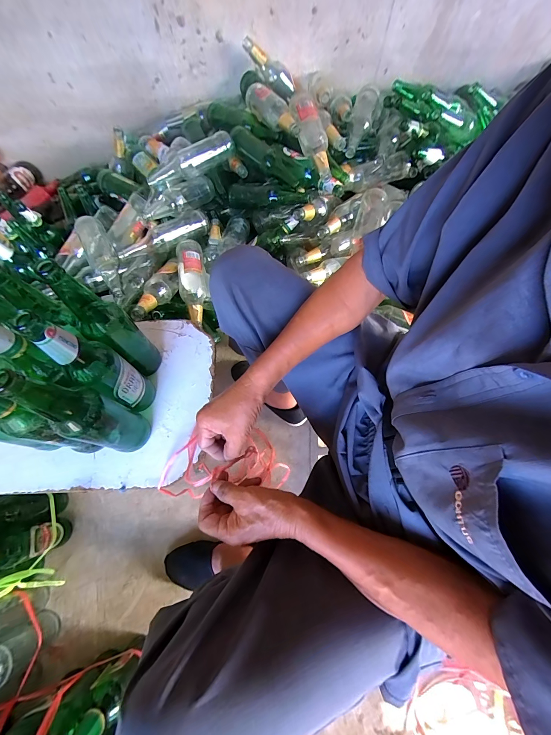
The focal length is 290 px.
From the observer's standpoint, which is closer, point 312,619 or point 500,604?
point 500,604

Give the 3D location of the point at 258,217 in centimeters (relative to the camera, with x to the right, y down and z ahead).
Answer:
(-5.0, -44.6, 86.4)

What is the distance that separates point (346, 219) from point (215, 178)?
412 mm

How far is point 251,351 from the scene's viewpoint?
517mm

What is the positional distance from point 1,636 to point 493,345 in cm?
91.1

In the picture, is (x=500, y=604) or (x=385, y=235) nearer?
(x=500, y=604)

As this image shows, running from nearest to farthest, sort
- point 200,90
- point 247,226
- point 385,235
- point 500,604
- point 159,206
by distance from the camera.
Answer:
point 500,604, point 385,235, point 159,206, point 247,226, point 200,90

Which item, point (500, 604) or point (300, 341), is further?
point (300, 341)

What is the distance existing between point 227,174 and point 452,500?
1.020m

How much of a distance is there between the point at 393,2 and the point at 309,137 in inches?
19.26

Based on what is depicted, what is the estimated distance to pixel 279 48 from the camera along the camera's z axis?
857 millimetres

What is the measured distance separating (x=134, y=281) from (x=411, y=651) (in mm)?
857

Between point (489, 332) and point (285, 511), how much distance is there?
10.76 inches

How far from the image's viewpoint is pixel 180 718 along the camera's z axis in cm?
23.3

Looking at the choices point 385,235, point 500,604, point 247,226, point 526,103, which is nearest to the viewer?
point 526,103

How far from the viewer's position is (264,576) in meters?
0.333

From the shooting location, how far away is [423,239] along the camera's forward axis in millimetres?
295

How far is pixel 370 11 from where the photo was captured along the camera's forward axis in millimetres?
806

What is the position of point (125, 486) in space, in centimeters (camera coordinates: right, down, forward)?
(-24.9, 19.8, 48.4)

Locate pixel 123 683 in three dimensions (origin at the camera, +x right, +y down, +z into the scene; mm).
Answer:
(-262, 545, 502)

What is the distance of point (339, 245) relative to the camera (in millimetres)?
822

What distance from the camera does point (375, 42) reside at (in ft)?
2.841

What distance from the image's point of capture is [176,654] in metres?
0.273
